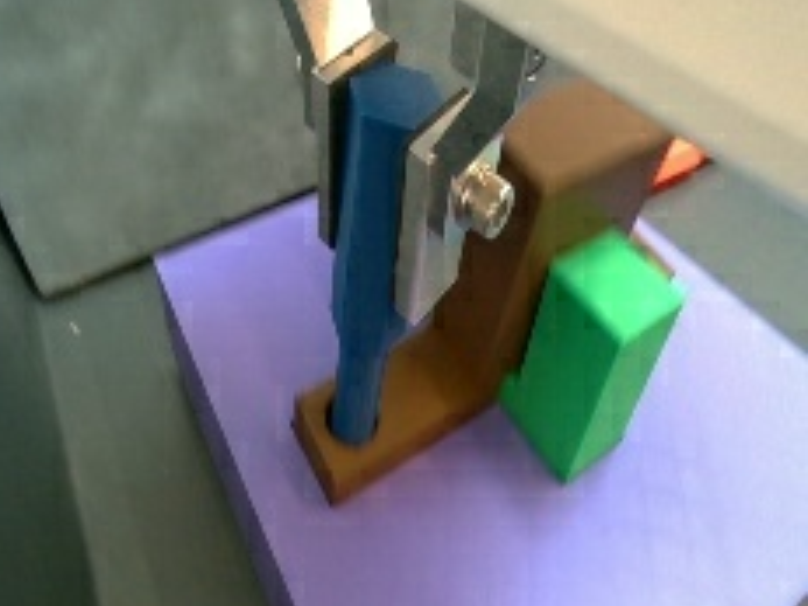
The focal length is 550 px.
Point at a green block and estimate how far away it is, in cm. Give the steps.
Location: (606, 317)
Edges: (534, 330), (645, 381)
Size in the image = sqrt((645 - 534)^2 + (381 - 330)^2) = 122 px
Actual size ≈ 3.9 cm
Distance from the camera = focal length * actual size / size in the image = 550 * 3.9 / 122 = 17.6 cm
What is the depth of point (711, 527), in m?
0.187
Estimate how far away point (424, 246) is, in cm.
12.3
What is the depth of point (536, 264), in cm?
17.1
